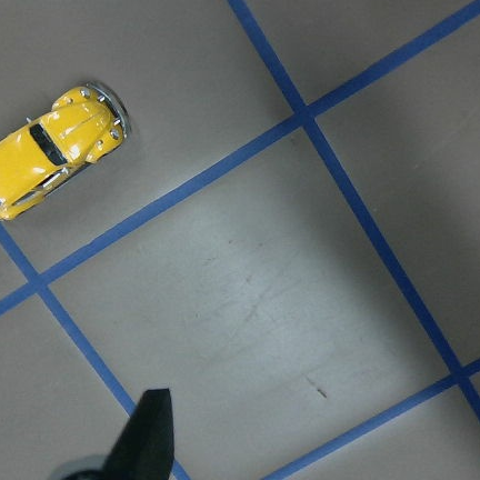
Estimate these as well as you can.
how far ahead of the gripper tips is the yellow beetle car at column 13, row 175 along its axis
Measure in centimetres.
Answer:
Estimated 18.8 cm.
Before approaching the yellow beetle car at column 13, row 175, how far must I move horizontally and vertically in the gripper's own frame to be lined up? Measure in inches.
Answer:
Move 7.6 in to the left and 2.5 in up.
